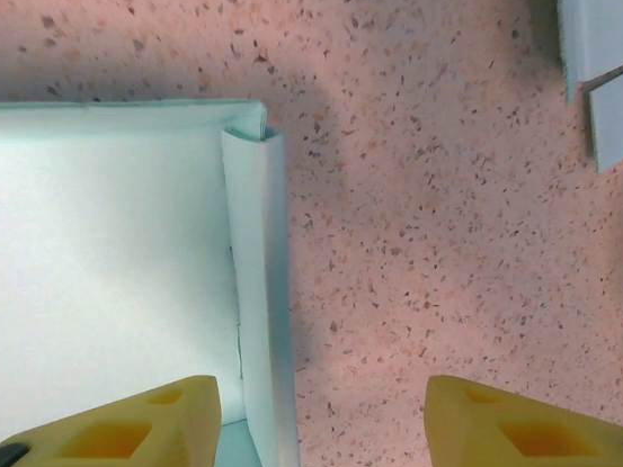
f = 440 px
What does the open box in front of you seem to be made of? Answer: It seems to be made of folded cardboard or stiff paper.
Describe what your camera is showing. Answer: Two yellow gripper fingers are above a speckled pinkish surface, with part of a pale, open box on the left and pale flat-sided pieces at the upper right edge.
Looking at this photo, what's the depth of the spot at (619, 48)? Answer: ~179 mm
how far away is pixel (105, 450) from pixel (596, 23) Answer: ~212 mm
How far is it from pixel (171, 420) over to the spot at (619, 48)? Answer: ~213 mm
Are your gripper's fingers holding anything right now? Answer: No, nothing is between them.
